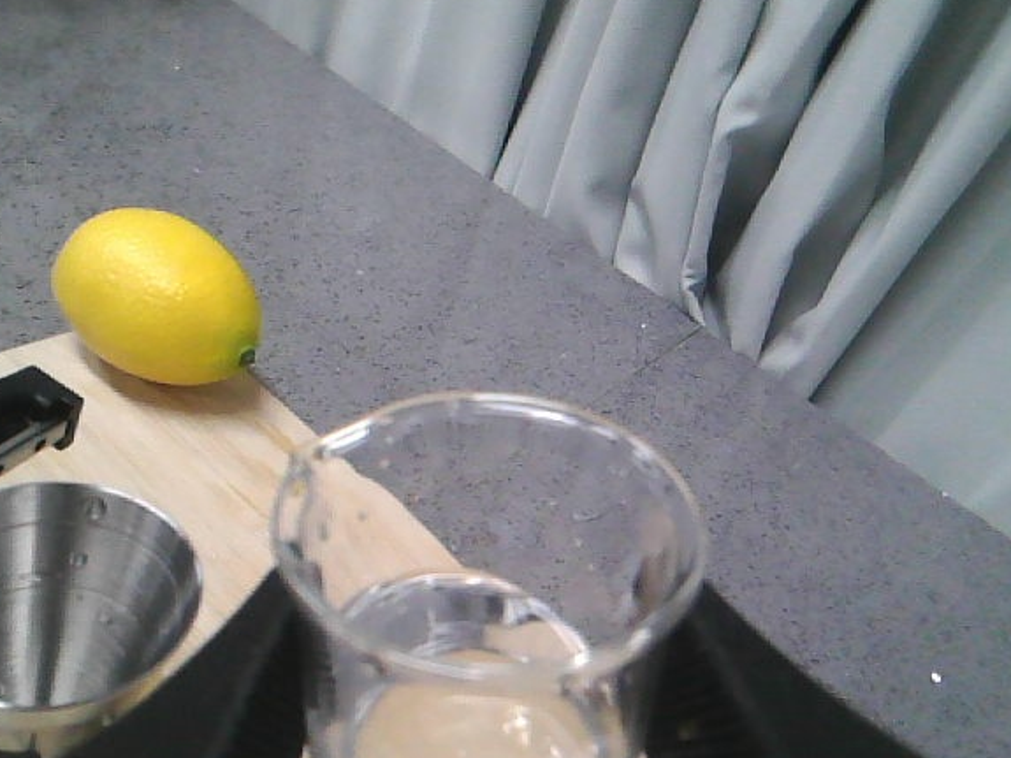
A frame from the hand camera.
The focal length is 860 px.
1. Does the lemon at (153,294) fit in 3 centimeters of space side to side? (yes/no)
No.
